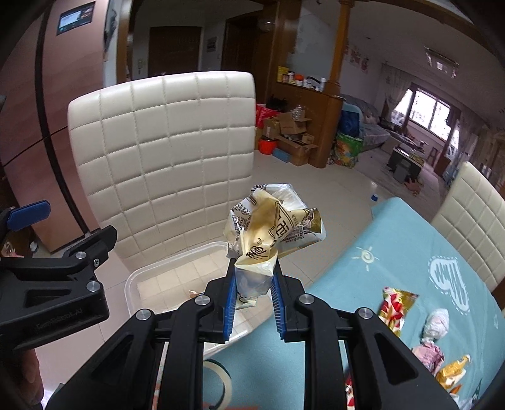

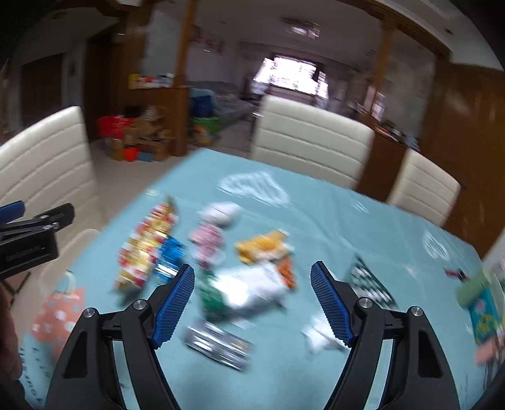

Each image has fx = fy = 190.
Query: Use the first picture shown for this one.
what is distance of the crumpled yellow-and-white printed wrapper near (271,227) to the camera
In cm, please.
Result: 10.6 centimeters
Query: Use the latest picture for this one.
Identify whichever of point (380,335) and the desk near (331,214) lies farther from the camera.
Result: the desk near (331,214)
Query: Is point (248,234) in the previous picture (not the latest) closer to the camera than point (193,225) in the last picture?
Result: yes
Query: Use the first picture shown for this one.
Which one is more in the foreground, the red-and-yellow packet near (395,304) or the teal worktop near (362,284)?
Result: the red-and-yellow packet
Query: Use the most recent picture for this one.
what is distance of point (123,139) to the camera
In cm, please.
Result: 185.2 centimeters
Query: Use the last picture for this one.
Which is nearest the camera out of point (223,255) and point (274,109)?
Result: point (223,255)
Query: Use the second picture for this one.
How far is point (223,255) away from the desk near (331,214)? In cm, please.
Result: 27.7 centimeters
